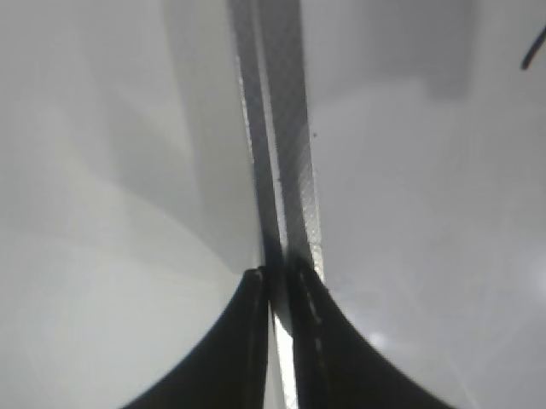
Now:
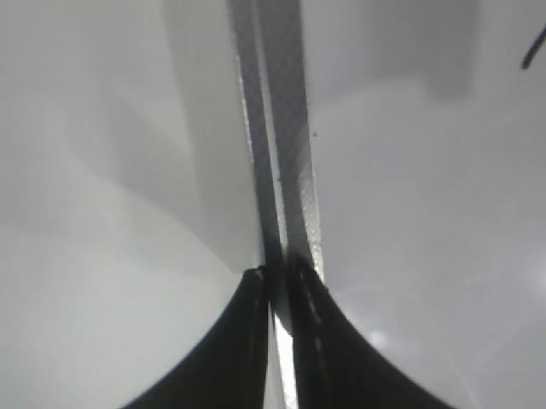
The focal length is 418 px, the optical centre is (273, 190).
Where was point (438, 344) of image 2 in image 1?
[438, 344]
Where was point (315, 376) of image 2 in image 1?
on the gripper
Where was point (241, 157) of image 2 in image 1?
[240, 154]
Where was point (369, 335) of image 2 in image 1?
[369, 335]
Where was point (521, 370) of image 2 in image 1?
[522, 369]
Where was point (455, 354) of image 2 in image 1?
[455, 354]
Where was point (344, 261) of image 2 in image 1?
[343, 259]
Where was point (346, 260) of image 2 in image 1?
[346, 258]
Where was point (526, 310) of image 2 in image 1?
[527, 309]
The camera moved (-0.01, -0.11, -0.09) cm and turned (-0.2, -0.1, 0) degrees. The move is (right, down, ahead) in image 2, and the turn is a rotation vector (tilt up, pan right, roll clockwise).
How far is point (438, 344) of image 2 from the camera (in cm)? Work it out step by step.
Match in image 1: (438, 344)
Lens distortion: small
Corrected for the turn = (438, 344) rotated by (0.2, 0.1, 0) degrees = (439, 342)
Shift in y = 342 - 344 = -2 px, too small to triangulate
Depth by eye ≈ 13.8 cm
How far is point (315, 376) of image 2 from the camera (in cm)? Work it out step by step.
Match in image 1: it moves with the camera, so can't triangulate
Depth by eye ≈ 7.2 cm
